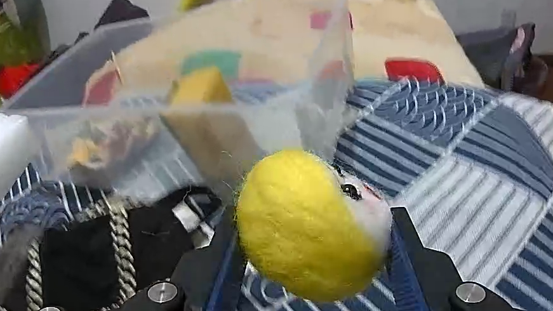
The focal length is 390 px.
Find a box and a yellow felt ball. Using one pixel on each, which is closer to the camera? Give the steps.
Box: pixel (197, 110), depth ≈ 19.1 cm
Yellow felt ball: pixel (305, 230), depth ≈ 9.9 cm
Compare the depths: 9.9 < 19.1
Closer to the camera: yellow felt ball
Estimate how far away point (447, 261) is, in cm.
8.9
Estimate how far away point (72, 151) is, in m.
0.24
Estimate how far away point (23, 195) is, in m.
0.27
